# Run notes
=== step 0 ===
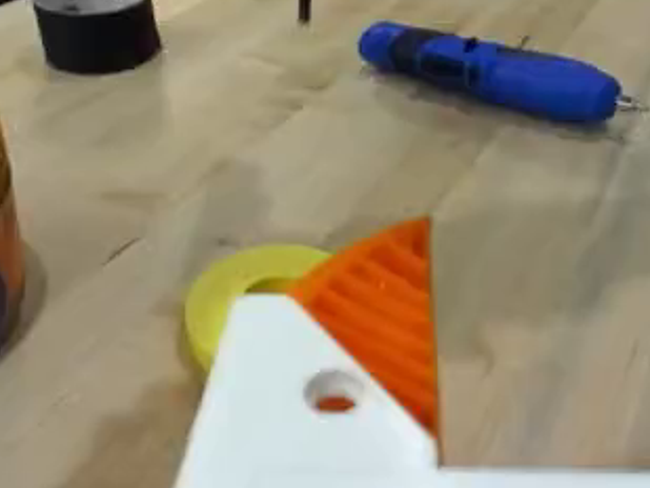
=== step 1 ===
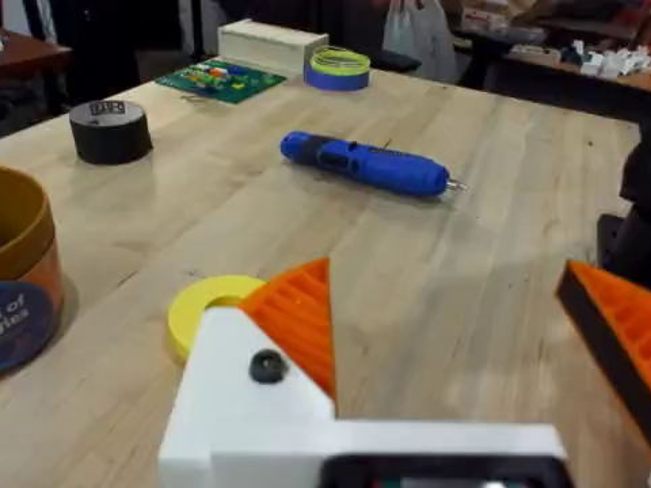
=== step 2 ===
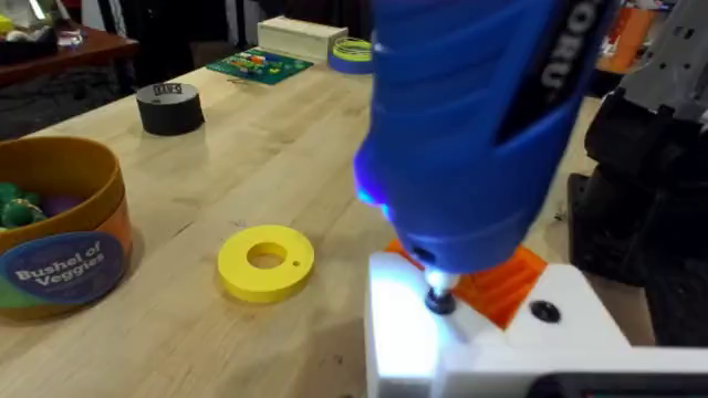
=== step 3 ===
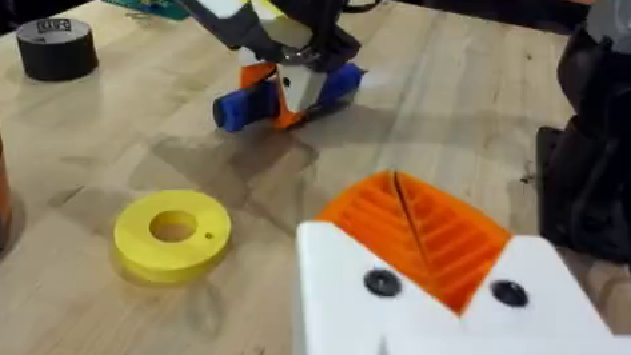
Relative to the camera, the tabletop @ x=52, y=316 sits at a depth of 308 mm.
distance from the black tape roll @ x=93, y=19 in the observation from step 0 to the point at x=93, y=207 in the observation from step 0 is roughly 182 mm
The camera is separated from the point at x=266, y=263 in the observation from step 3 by 372 mm.
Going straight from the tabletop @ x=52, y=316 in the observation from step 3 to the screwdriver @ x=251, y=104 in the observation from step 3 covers 260 mm.
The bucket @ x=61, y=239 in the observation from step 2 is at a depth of 278 mm.
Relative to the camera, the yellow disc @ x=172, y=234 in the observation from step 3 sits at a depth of 377 mm.
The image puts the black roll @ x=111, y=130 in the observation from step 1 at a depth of 564 mm.
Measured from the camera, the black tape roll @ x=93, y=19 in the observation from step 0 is 581 mm away.
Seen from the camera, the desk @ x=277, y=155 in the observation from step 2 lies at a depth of 556 mm.
